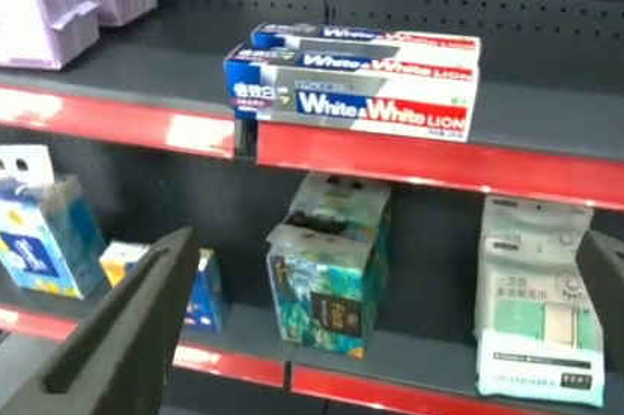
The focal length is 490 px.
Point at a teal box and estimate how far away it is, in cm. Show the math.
Location: (35, 220)
Edges: (15, 179), (73, 296)
Apparent size = √((73 - 15)² + (296 - 179)²) = 131 px
Actual size ≈ 19.5 cm
Depth = focal length · actual size / apparent size = 490 · 19.5 / 131 = 72.9 cm
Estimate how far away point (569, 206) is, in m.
0.80
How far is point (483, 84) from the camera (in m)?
0.53
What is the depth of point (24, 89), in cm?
49.9
